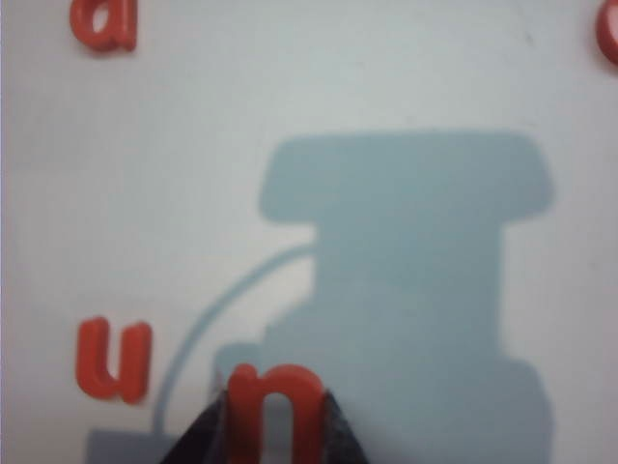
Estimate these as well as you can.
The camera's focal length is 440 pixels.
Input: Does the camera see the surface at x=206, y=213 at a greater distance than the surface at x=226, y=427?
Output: Yes
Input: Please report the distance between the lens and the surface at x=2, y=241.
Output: The depth is 15.0 cm.
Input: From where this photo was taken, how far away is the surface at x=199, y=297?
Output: I'd say 13.8 cm.
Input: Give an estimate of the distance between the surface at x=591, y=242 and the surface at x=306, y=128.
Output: roughly 8.7 cm
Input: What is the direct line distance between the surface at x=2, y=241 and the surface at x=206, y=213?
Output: Looks like 7.4 cm.
